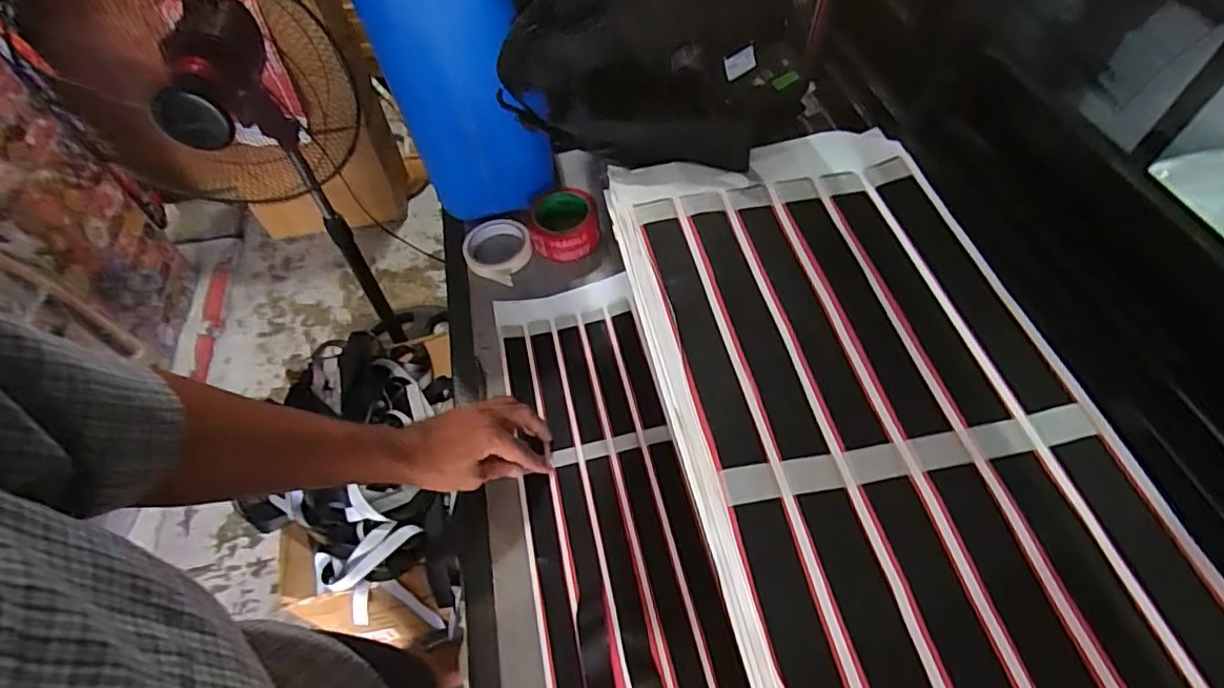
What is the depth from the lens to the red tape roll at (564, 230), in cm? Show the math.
Edge pixels: (564, 188), (564, 263)
Actual span parallel to the image plane ~ 10.5 cm
Apparent span = 263 - 188 = 75 px
Focal length ~ 600 px
Depth = focal length * actual span / apparent span = 600 * 10.5 / 75 = 84.0 cm
